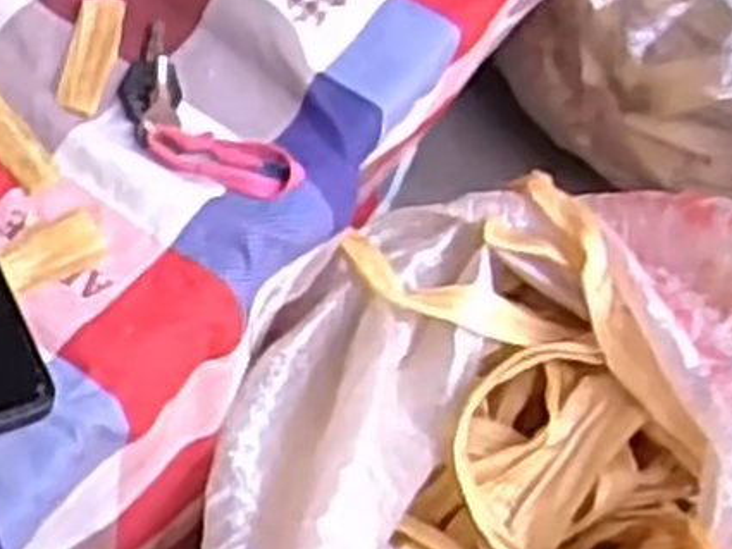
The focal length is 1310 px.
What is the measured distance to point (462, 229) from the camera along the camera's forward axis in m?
0.755

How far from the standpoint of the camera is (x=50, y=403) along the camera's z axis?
532mm

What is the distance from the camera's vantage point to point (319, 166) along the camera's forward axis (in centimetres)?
62.7

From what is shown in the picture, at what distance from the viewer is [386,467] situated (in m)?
0.669

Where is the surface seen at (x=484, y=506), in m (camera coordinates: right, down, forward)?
(0.059, 0.118, 0.709)

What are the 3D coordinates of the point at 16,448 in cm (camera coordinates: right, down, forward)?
(-13.9, 7.0, 52.2)

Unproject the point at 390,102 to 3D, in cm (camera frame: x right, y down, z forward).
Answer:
(1.2, -8.7, 66.2)

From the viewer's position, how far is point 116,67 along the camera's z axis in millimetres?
632

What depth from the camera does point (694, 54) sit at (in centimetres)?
89.4

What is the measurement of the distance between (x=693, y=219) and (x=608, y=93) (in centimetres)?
21.6

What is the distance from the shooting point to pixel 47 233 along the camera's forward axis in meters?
0.574

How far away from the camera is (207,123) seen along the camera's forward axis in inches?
24.44

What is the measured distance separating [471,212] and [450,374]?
0.094 meters

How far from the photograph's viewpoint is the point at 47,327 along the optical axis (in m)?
0.550

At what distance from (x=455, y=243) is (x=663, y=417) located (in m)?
0.141
